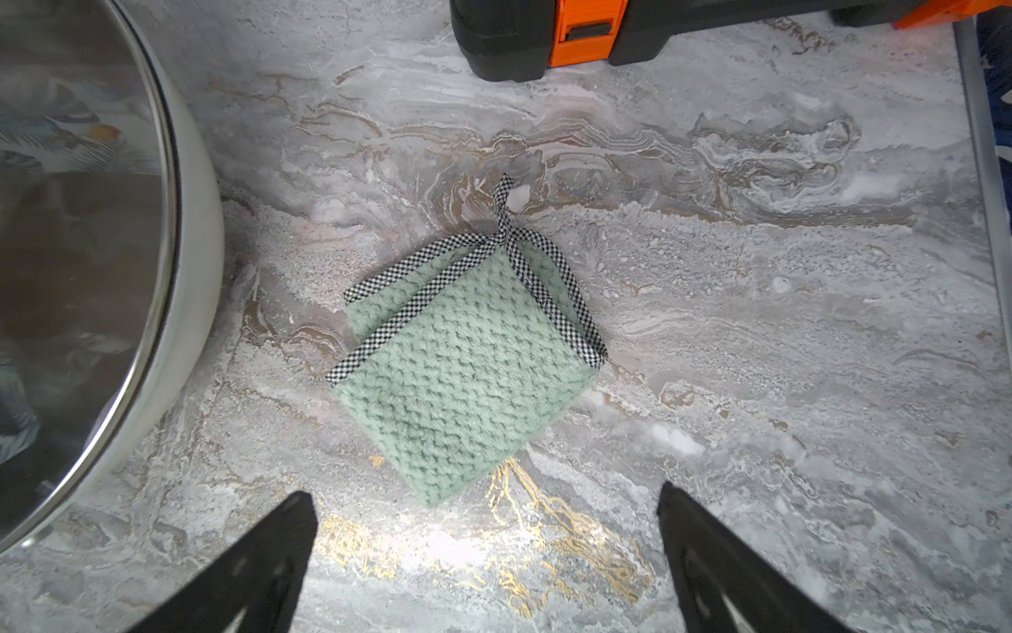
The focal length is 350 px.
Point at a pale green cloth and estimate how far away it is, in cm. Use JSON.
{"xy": [466, 377], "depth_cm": 21.8}
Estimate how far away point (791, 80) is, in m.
0.235
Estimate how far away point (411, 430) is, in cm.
20.9
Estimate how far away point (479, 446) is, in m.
0.213
